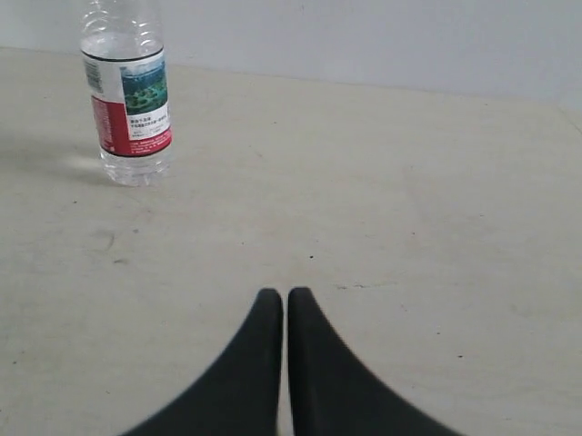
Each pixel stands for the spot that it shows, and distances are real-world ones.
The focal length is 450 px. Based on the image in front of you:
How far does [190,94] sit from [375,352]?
16.48 inches

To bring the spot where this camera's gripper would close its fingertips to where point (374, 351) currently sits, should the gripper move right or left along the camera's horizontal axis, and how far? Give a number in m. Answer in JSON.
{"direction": "right", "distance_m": 0.058}

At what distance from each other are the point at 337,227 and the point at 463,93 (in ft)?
1.243

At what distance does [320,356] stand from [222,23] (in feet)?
1.984

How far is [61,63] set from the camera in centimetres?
62.7

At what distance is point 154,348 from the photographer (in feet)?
0.961

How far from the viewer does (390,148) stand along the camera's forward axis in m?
0.523

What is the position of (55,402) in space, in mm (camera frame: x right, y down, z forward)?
(-135, 117, 261)

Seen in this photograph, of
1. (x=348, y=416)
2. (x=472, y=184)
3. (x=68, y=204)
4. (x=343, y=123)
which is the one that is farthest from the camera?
(x=343, y=123)

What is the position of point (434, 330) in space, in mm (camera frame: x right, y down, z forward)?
(103, 93, 322)

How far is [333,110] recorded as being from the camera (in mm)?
592

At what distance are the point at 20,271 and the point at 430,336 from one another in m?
0.302

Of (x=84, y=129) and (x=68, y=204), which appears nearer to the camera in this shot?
(x=68, y=204)

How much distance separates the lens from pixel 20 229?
36.8 cm

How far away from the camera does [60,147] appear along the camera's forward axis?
0.464 metres

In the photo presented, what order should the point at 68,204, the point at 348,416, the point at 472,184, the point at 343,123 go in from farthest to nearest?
the point at 343,123 > the point at 472,184 > the point at 68,204 > the point at 348,416

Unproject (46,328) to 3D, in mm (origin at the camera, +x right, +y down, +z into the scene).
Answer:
(-160, 85, 299)

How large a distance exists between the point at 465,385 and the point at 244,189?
251 millimetres

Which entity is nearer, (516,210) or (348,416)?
(348,416)

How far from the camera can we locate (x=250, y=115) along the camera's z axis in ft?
1.831

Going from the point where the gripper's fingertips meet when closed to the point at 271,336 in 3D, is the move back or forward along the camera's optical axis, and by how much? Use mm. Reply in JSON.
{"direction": "back", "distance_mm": 30}

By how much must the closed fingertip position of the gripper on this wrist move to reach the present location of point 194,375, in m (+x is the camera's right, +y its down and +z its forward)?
(-0.059, 0.077, 0.160)

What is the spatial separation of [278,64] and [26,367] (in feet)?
1.636

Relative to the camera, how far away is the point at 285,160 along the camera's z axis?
0.484 meters

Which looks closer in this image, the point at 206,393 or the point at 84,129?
the point at 206,393

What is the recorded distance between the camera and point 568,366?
0.308 metres

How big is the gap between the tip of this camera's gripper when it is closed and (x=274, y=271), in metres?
0.235
